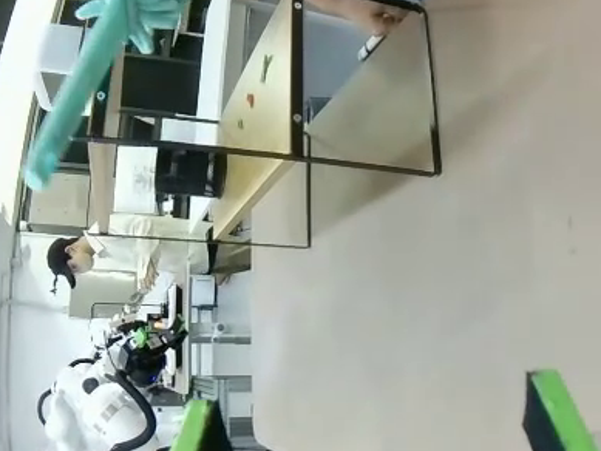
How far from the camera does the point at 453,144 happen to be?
0.536 m

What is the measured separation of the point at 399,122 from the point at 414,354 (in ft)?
0.887

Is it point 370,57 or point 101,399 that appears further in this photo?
point 101,399

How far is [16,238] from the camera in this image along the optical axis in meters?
5.938

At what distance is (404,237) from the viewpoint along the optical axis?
61.9cm

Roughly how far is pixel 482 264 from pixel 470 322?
5.5 cm

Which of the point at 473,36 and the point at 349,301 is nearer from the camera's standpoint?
the point at 473,36

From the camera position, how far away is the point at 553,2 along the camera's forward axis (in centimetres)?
39.8

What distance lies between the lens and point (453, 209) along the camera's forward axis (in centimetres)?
52.9

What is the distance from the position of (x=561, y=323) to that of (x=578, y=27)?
0.749 feet

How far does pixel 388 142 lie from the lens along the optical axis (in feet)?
2.210

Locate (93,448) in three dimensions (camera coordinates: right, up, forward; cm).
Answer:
(-91.6, -95.8, 218.5)

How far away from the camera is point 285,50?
54.6 centimetres

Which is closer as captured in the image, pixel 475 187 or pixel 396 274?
pixel 475 187

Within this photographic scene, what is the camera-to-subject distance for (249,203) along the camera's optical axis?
663mm

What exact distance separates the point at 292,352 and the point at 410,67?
55.9 centimetres

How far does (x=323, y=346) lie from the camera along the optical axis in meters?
0.831

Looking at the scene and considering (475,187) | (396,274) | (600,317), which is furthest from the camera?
(396,274)

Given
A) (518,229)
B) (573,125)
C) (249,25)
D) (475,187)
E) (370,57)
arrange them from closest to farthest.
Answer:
(573,125) < (518,229) < (475,187) < (370,57) < (249,25)

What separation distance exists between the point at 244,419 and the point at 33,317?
405.2 centimetres

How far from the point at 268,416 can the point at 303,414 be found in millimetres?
222

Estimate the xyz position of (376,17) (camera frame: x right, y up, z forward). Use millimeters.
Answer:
(91, 260, 660)

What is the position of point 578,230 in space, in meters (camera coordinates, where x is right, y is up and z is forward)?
(0.201, -0.004, 0.370)
